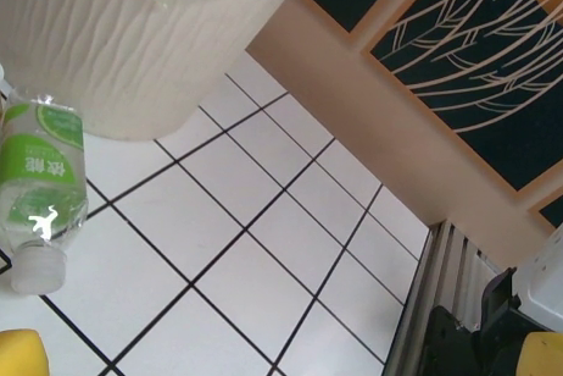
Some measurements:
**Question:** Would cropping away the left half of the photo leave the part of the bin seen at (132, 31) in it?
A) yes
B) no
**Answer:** B

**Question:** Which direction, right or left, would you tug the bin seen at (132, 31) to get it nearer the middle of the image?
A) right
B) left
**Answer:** A

